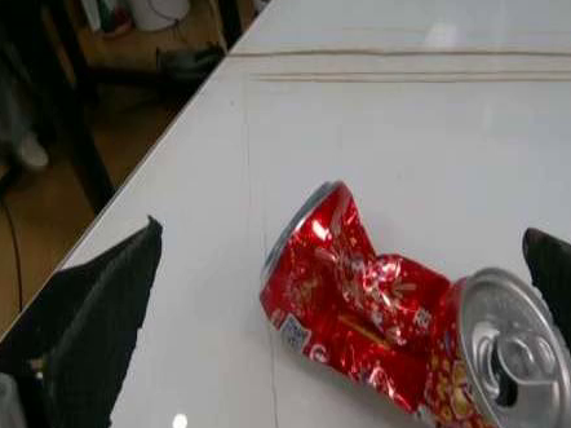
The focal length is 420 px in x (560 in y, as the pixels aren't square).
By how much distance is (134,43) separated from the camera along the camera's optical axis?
231.2 cm

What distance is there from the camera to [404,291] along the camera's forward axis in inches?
7.13

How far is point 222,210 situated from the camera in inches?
10.41

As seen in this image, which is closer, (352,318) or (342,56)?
(352,318)

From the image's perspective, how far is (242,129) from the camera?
12.26 inches

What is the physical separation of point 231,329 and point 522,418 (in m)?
0.13

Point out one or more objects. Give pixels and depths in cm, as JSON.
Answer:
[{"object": "crushed red can", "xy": [416, 329], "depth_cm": 17.2}]

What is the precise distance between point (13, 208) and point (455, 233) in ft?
6.24

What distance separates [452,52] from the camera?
0.32 m

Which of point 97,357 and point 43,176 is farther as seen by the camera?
point 43,176

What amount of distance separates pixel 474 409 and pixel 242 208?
0.16 m

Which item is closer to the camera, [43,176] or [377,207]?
[377,207]

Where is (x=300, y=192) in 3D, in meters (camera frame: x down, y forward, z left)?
(-0.010, 0.260, -0.009)

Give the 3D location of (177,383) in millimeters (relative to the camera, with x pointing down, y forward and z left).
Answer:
(61, 199, 51)

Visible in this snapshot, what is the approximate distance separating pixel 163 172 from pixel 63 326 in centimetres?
22.9

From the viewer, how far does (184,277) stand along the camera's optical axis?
23.7cm

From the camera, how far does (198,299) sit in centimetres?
22.6

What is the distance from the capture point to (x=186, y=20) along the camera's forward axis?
239.9 centimetres
